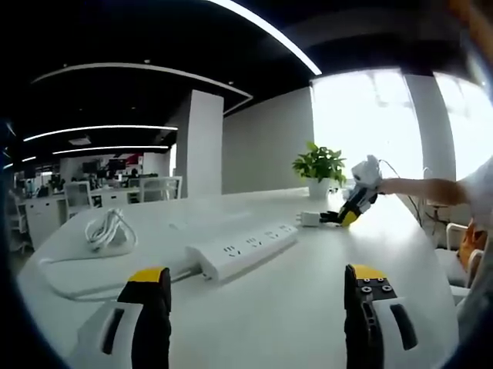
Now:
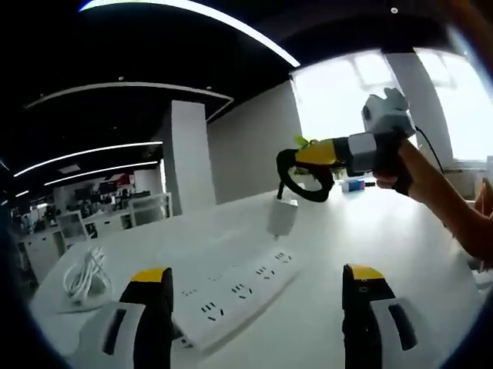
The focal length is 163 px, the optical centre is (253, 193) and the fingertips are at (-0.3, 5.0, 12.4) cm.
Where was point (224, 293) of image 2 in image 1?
[241, 241]
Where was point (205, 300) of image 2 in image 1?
[226, 244]
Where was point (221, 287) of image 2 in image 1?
[239, 238]
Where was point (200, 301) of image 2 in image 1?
[223, 244]
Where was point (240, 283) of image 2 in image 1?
[253, 237]
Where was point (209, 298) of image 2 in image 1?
[229, 243]
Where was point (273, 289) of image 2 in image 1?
[272, 249]
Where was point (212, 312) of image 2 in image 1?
[232, 252]
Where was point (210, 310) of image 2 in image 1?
[231, 250]
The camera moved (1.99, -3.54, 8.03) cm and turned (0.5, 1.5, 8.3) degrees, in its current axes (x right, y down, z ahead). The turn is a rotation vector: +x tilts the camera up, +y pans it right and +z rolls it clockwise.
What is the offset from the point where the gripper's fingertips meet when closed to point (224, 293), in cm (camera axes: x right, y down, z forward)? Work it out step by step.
In image 1: (241, 241)
Lens distortion: too large to triangulate
Depth: about 15.9 cm
Right of the camera: about -3.3 cm
Down from the camera: about 11.5 cm
From the fingertips = (right, down, depth) - fingertips = (-3.3, 11.5, 15.9) - (-0.3, 5.0, 12.4) = (-3.0, 6.5, 3.5) cm
Would the fingertips close on that exact spot? no
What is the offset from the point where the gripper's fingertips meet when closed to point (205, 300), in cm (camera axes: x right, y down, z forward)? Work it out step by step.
In image 1: (226, 244)
Lens distortion: too large to triangulate
Depth: about 14.5 cm
Right of the camera: about -5.3 cm
Down from the camera: about 11.9 cm
From the fingertips = (right, down, depth) - fingertips = (-5.3, 11.9, 14.5) - (-0.3, 5.0, 12.4) = (-5.0, 6.9, 2.1) cm
Would the fingertips close on that exact spot? no
